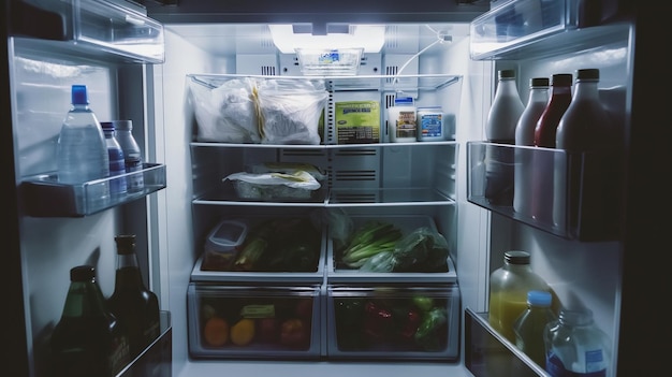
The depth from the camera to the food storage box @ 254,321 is 2.0 metres.
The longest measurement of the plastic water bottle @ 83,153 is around 0.2 metres.
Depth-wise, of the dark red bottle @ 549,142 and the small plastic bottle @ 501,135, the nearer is the dark red bottle.
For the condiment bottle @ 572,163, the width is 0.1 metres.
